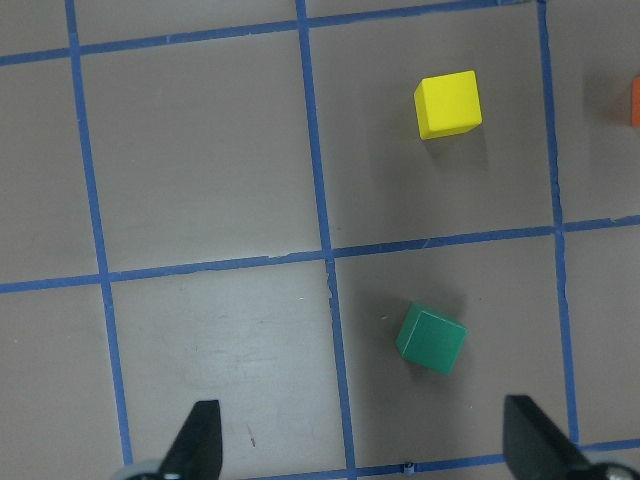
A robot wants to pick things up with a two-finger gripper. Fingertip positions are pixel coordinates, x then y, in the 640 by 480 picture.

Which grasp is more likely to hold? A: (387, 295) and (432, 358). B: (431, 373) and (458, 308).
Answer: B

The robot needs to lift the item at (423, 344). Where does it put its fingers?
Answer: [[387, 323], [466, 348]]

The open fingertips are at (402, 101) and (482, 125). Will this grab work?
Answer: Yes

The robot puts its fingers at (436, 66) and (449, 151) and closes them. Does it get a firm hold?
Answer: Yes

